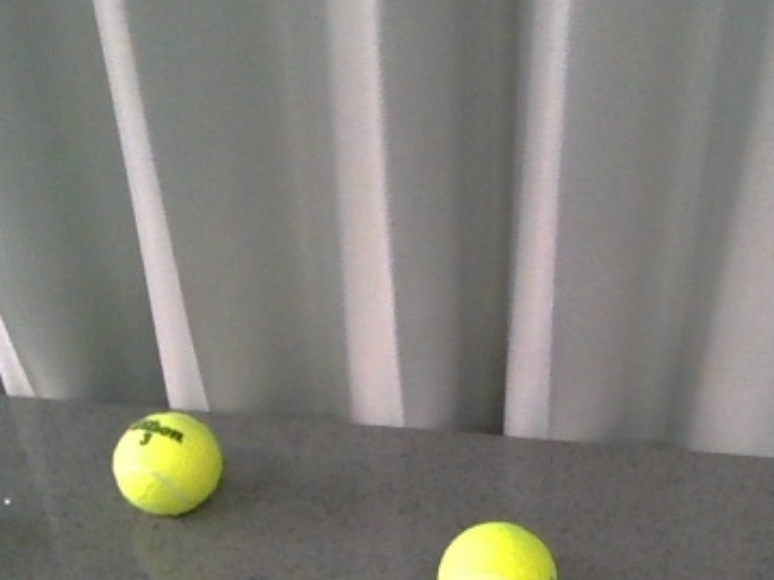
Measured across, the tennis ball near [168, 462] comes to 6.7 centimetres.
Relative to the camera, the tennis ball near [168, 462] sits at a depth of 54.7 centimetres.
